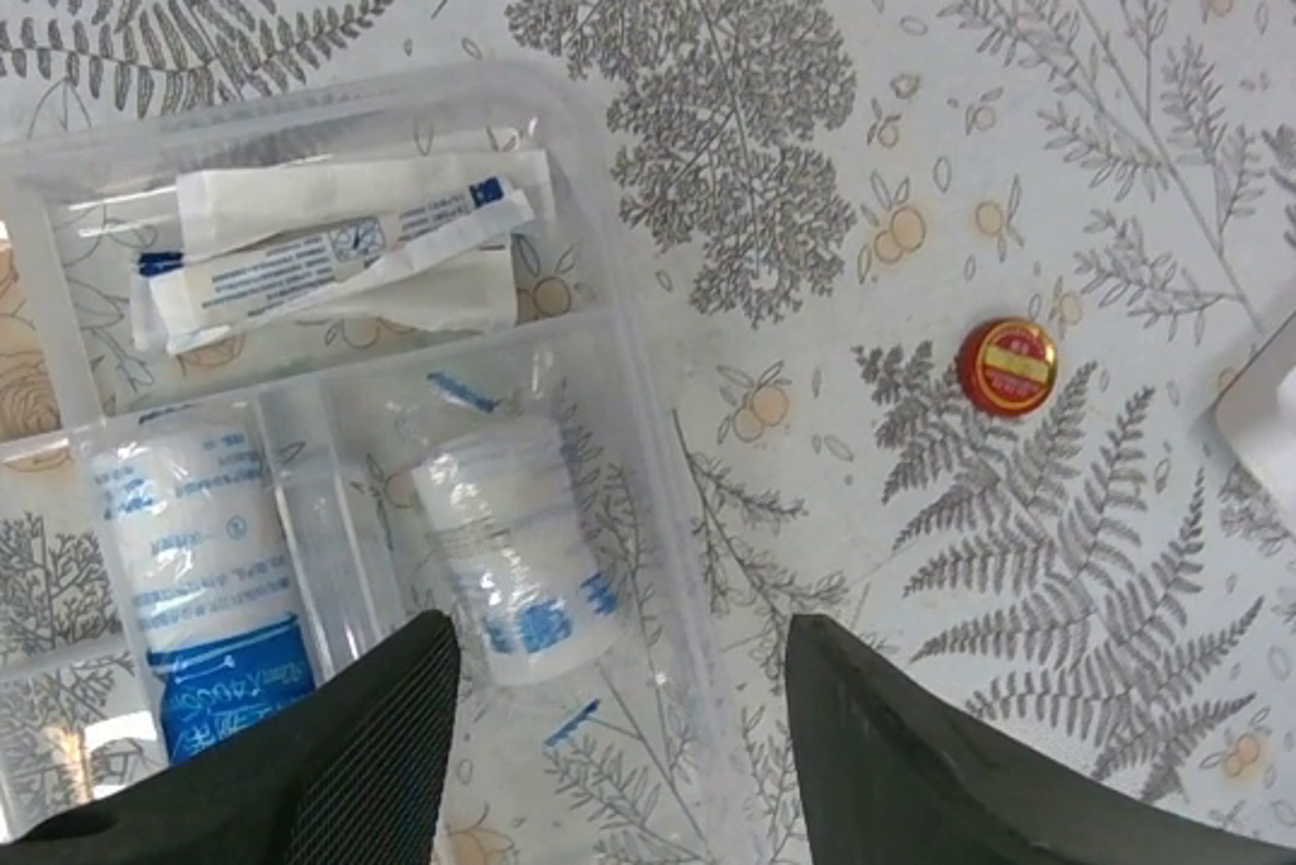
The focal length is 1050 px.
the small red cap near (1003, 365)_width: 2.7 cm
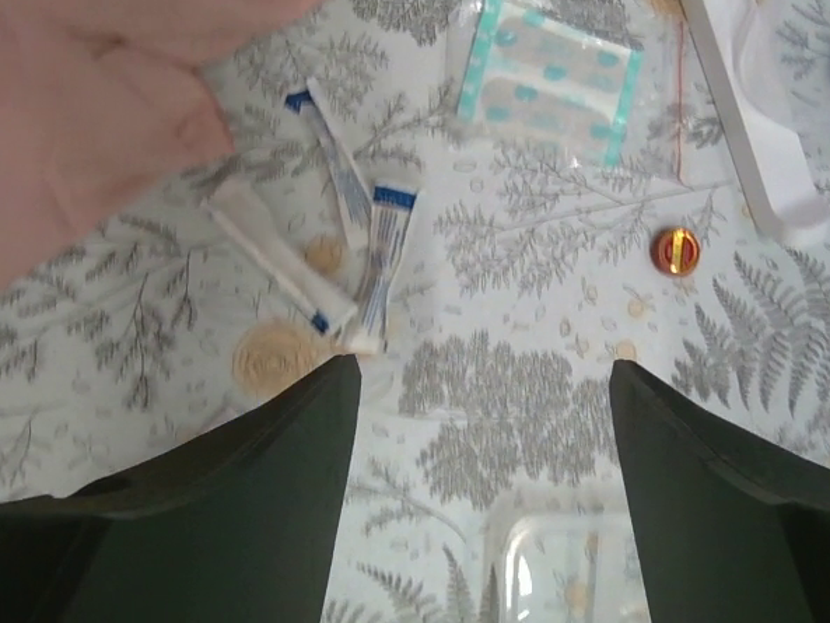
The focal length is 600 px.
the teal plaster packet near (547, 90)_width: 6.3 cm
